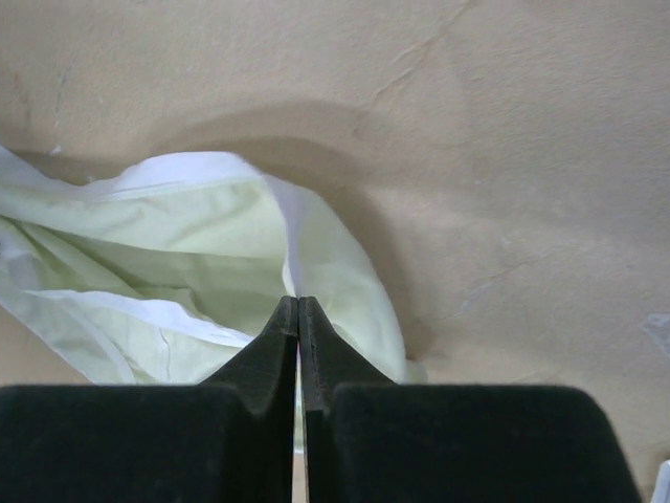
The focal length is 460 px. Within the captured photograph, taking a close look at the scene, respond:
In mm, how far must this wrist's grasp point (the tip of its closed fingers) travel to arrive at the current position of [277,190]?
54

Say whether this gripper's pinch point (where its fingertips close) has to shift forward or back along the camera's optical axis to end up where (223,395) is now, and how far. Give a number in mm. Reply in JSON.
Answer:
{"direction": "back", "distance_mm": 115}

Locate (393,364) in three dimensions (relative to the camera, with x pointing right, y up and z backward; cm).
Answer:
(2.6, -5.1, -20.5)

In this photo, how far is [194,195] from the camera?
19.8 cm

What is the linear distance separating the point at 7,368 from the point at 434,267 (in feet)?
1.063

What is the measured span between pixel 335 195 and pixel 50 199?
5.68 inches

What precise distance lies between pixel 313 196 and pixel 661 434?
0.195m

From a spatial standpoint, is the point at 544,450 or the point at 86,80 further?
the point at 86,80

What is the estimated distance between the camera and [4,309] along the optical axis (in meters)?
0.285

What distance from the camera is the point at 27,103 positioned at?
20.0 cm

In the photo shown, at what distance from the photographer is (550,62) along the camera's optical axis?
151 millimetres

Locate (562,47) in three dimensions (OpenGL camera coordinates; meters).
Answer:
(0.072, 0.064, -0.149)

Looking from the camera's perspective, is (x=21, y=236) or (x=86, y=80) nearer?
(x=86, y=80)

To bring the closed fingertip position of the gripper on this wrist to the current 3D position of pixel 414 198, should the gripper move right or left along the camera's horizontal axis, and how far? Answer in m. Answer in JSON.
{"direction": "right", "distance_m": 0.043}

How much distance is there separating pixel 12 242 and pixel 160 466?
0.841 feet

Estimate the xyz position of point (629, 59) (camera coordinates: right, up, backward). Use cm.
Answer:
(9.1, 5.9, -14.6)

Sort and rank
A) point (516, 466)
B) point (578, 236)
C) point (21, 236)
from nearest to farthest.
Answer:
point (516, 466)
point (578, 236)
point (21, 236)

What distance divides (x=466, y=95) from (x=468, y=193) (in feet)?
0.120

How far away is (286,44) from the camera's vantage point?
165 mm

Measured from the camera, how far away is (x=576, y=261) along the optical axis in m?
0.184

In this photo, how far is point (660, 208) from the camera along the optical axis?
0.549 feet

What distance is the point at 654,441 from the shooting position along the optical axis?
0.221 m

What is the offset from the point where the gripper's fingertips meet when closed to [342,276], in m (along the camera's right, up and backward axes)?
(0.015, 0.007, -0.042)

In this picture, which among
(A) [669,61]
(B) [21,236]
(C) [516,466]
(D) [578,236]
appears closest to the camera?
(C) [516,466]

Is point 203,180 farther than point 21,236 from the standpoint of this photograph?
No

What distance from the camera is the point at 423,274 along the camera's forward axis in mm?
201
